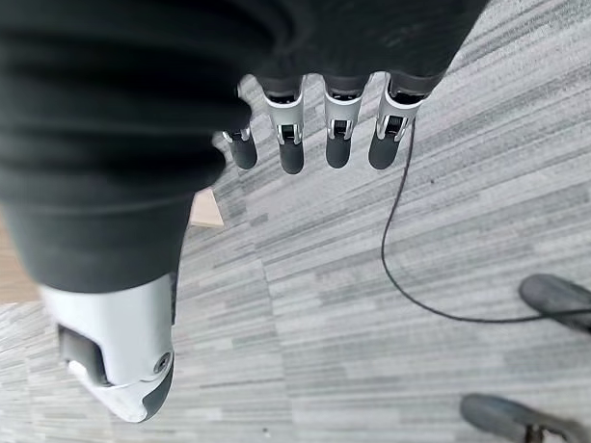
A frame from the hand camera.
Query: Depth to the point at (228, 305), please. Use a full sentence.
Result: The depth at the point at (228, 305) is 899 mm.
Query: Depth comparison between the point at (371, 431) and the point at (560, 281): which is farther? Use a full sentence.
Result: Between the point at (371, 431) and the point at (560, 281), the object deeper in the scene is the point at (371, 431).
Query: Is the camera more than 400 mm away from the point at (278, 387)? Write 1 for yes and 0 for no.
Result: 1
Query: Determine the distance from the point at (560, 281) to the point at (347, 52). Use a full sentence.
Result: As the crow flies, the point at (560, 281) to the point at (347, 52) is 632 mm.
Query: Measure the straight-line distance from the point at (228, 305) to the point at (278, 387). Use a full sentence.
Result: The point at (228, 305) and the point at (278, 387) sit about 264 mm from each other.
Query: Tell me the distance between the point at (448, 11) and the point at (389, 104). Use a full sentence.
Result: Measured in 3D, the distance from the point at (448, 11) to the point at (389, 104) is 72 mm.
Query: In this image, which is closer: the point at (347, 52) or the point at (389, 104)? Use a full sentence.
Result: Between the point at (347, 52) and the point at (389, 104), the lens is nearest to the point at (347, 52).
